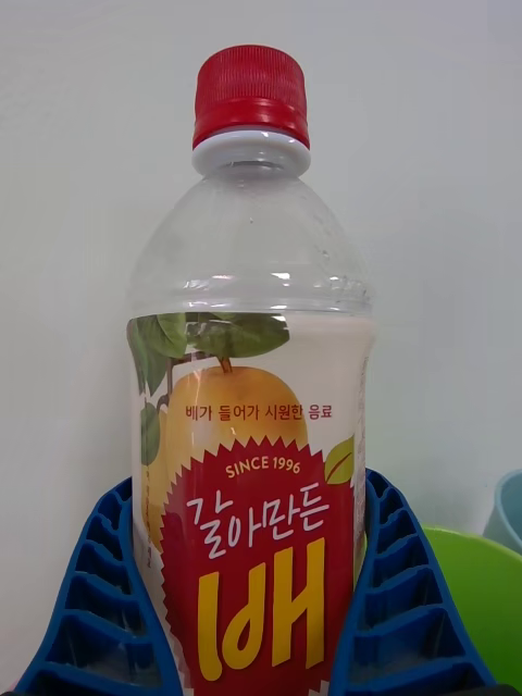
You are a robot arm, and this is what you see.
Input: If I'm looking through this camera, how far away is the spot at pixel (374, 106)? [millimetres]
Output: 337
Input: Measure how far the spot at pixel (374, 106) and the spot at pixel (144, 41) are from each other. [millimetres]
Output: 178
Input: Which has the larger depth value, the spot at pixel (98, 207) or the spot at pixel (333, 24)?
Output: spot at pixel (333, 24)
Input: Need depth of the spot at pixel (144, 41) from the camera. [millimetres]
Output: 293
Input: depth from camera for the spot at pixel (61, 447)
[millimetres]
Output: 288
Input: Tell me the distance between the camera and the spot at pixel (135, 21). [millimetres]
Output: 292
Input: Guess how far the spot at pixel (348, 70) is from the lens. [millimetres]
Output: 334
